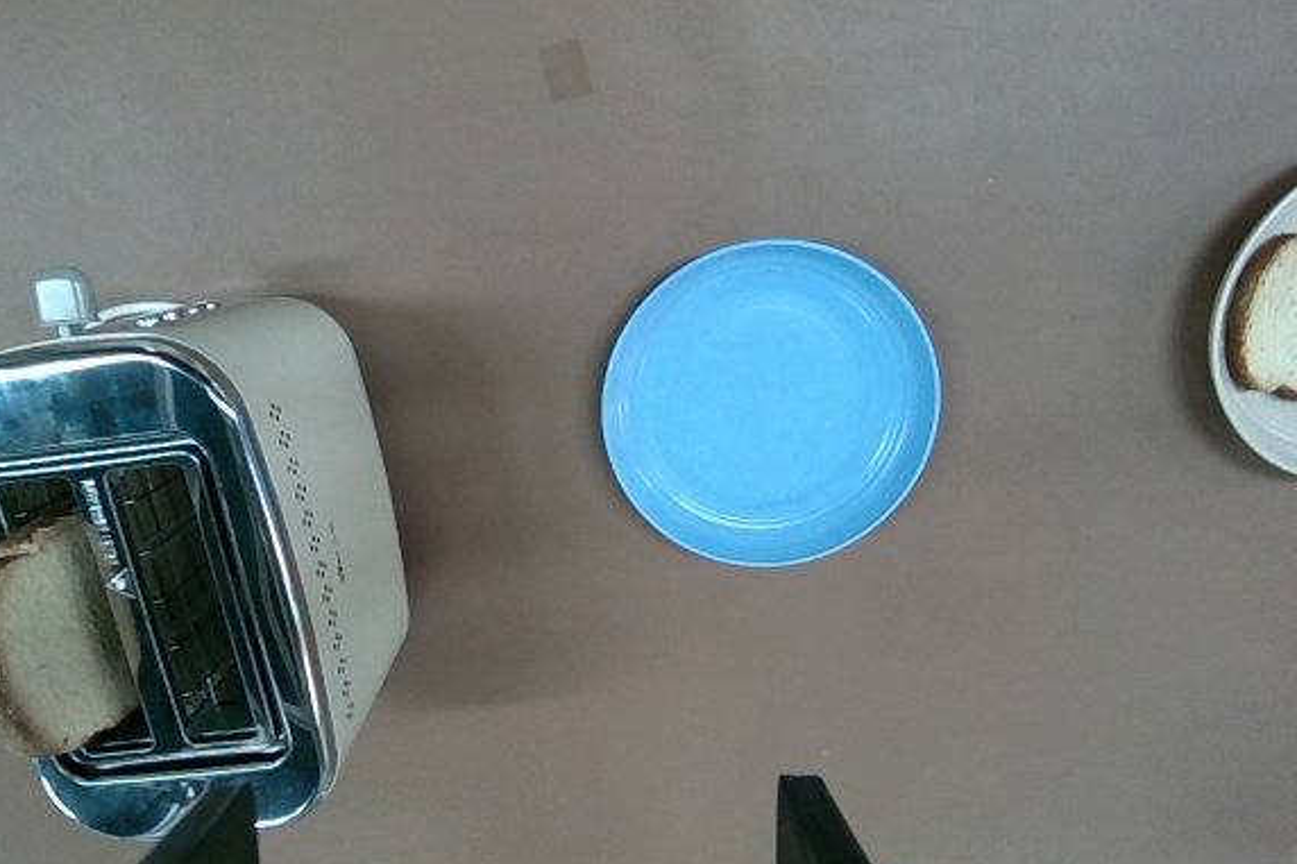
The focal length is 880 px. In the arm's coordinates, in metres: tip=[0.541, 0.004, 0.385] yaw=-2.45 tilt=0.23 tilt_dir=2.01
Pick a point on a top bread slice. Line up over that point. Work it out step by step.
Top bread slice: at (39, 651)
Going straight down, the gripper lands at: (596, 367)
Offset right in the image ~ -0.235 m
Offset up in the image ~ -0.078 m
Image right, in the arm's axes = (cos(yaw), sin(yaw)) = (cos(-2.45), sin(-2.45)) = (-0.770, -0.638)
Image up, in the arm's axes = (-sin(yaw), cos(yaw)) = (0.638, -0.770)
Move = offset right * image right + offset up * image up = -0.235 * (-0.770, -0.638) + (-0.078) * (0.638, -0.770) = (0.131, 0.210) m
Target = tip + move = (0.541, 0.004) + (0.131, 0.210) = (0.672, 0.214) m
Length of the move = sqrt(0.131**2 + 0.210**2) = 0.248 m
Lined up before the move (within 0.02 m)? 0.248 >= 0.02, so no
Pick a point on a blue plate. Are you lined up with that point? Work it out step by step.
Blue plate: at (769, 397)
Going straight down, the gripper lands at: (596, 367)
Offset right in the image ~ 0.105 m
Offset up in the image ~ -0.018 m
Image right, in the arm's axes = (cos(yaw), sin(yaw)) = (cos(-2.45), sin(-2.45)) = (-0.770, -0.638)
Image up, in the arm's axes = (-sin(yaw), cos(yaw)) = (0.638, -0.770)
Move = offset right * image right + offset up * image up = 0.105 * (-0.770, -0.638) + (-0.018) * (0.638, -0.770) = (-0.092, -0.053) m
Target = tip + move = (0.541, 0.004) + (-0.092, -0.053) = (0.449, -0.049) m
Length of the move = sqrt((-0.092)**2 + (-0.053)**2) = 0.106 m
Lined up (within 0.02 m)? 0.106 >= 0.02, so no
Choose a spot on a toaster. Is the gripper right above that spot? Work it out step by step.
Toaster: at (205, 429)
Going straight down, the gripper lands at: (596, 367)
Offset right in the image ~ -0.160 m
Offset up in the image ~ 0.013 m, ignoring height (the point only appears below the landing spot because of the viewpoint)
Image right, in the arm's axes = (cos(yaw), sin(yaw)) = (cos(-2.45), sin(-2.45)) = (-0.770, -0.638)
Image up, in the arm's axes = (-sin(yaw), cos(yaw)) = (0.638, -0.770)
Move = offset right * image right + offset up * image up = -0.160 * (-0.770, -0.638) + 0.013 * (0.638, -0.770) = (0.131, 0.092) m
Target = tip + move = (0.541, 0.004) + (0.131, 0.092) = (0.672, 0.096) m
Length of the move = sqrt(0.131**2 + 0.092**2) = 0.160 m
Lined up (within 0.02 m)? 0.160 >= 0.02, so no
